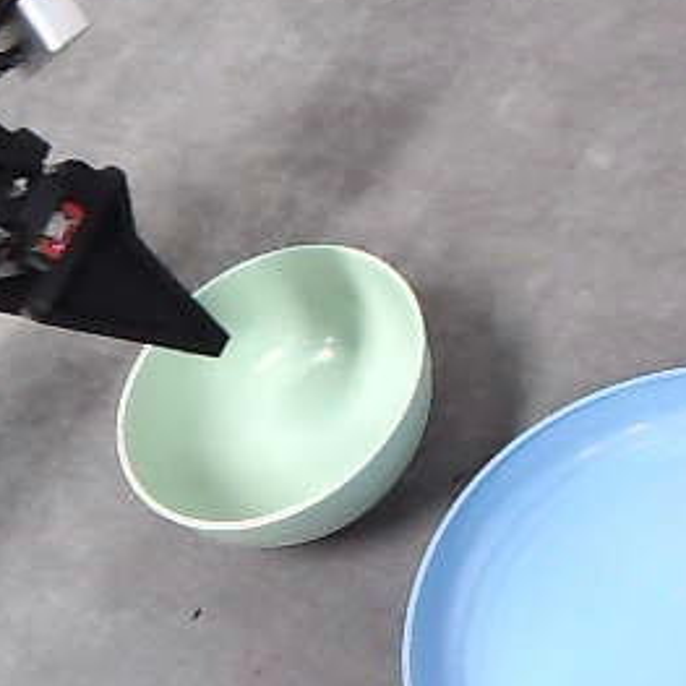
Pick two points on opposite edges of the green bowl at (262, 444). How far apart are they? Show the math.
Real size ≈ 13.4 cm
Edge pixels: (173, 521), (398, 275)
Apparent size = √((398 − 173)² + (521 − 275)²) = 333 px
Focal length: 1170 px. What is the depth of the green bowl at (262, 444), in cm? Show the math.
Distance = focal length × real size / apparent size = 1170 × 13.4 / 333 = 47.1 cm
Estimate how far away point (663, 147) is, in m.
0.505
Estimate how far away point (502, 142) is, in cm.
54.7
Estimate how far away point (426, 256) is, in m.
0.532
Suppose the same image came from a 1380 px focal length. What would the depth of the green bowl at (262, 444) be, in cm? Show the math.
Distance = focal length × real size / apparent size = 1380 × 13.4 / 333 = 55.5 cm
